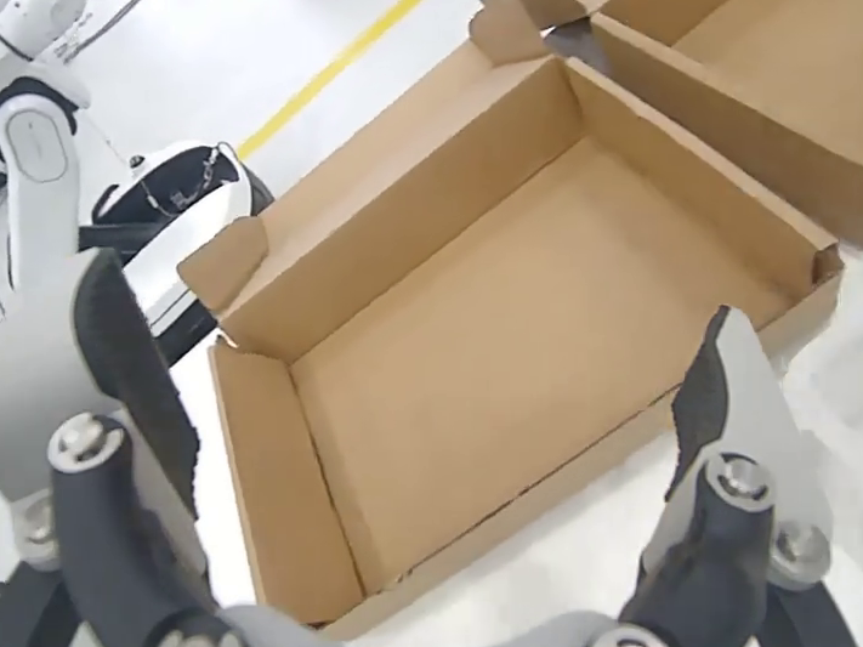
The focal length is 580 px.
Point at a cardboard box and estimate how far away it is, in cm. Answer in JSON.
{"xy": [483, 307], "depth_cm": 39.2}
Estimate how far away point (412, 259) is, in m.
0.439
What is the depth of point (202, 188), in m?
1.612
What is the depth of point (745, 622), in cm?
6.6
